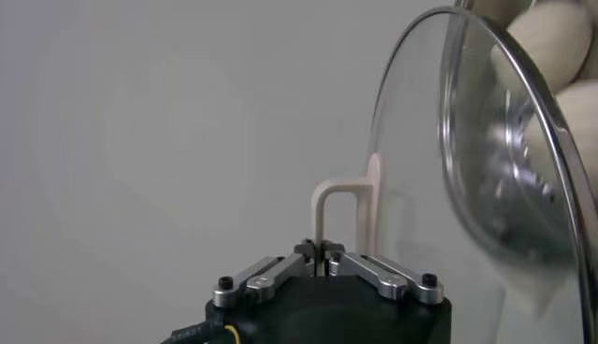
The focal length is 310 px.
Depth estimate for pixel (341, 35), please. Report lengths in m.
0.498 metres
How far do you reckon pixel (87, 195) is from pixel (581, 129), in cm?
73.9 centimetres
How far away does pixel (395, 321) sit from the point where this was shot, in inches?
5.1 inches
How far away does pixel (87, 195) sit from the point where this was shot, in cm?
60.8 centimetres
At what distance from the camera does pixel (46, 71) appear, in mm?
566 millimetres
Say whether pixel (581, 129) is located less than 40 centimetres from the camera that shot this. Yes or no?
Yes
